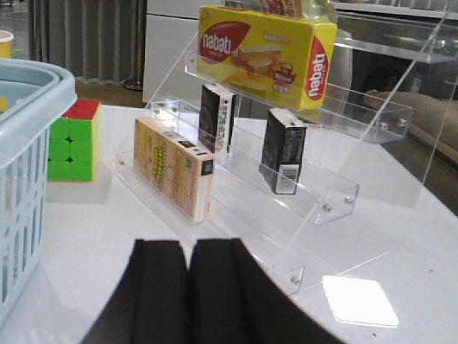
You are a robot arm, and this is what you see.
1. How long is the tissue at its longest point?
roughly 8.2 cm
